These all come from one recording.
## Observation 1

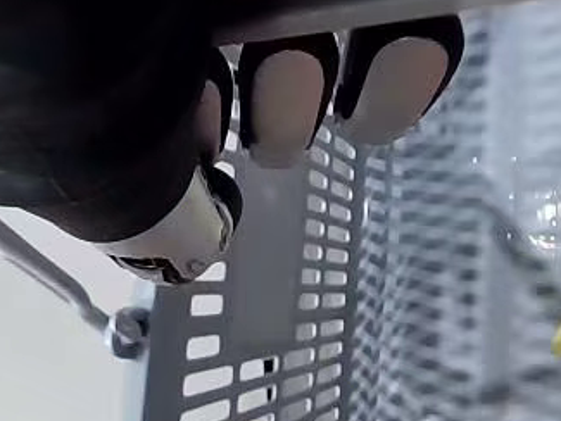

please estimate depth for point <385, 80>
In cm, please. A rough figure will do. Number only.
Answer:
10
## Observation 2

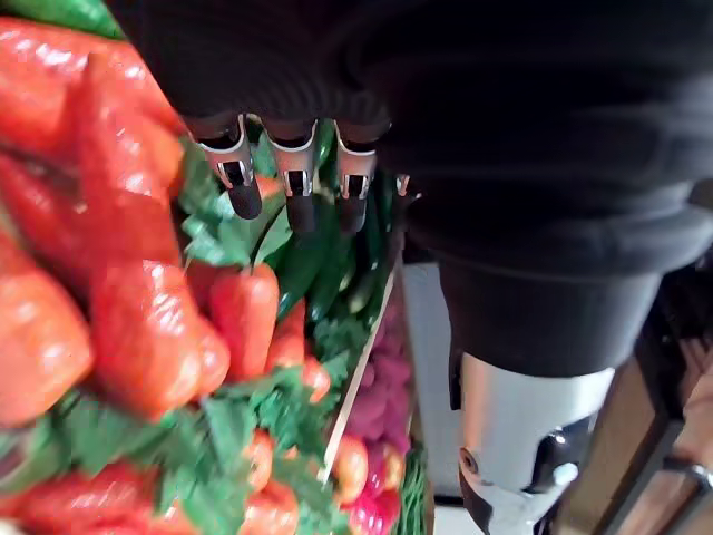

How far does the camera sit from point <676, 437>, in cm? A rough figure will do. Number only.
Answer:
44
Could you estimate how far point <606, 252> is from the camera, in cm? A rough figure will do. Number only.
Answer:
5
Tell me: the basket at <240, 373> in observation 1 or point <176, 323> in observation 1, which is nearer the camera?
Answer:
point <176, 323> in observation 1
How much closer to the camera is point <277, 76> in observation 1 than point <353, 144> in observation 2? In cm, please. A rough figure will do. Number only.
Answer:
4
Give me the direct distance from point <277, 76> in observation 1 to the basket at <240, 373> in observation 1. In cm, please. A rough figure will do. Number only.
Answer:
17
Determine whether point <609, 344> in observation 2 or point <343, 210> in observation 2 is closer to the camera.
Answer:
point <609, 344> in observation 2
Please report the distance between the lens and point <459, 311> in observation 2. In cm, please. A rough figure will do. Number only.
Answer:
7
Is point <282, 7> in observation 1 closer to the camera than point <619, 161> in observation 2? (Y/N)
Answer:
N
